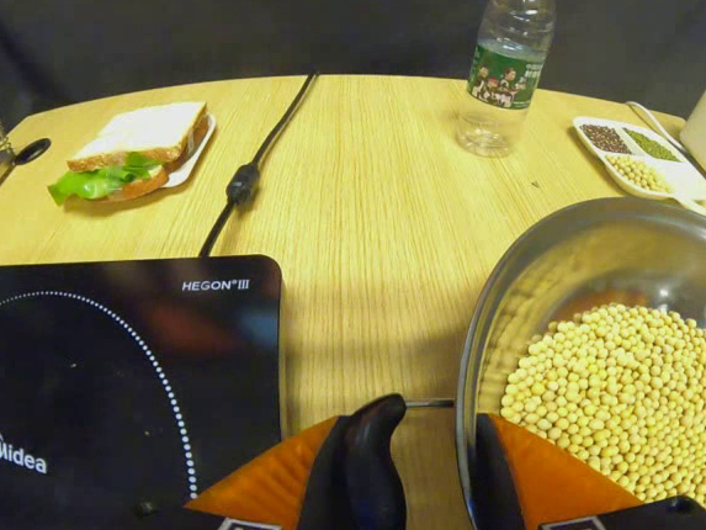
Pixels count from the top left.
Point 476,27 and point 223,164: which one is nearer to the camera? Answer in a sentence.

Point 223,164 is closer to the camera.

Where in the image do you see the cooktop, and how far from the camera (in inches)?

101,399, 6 in

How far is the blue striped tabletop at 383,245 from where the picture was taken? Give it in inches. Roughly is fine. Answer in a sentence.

I don't see the blue striped tabletop anywhere in the frame.

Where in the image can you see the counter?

360,187

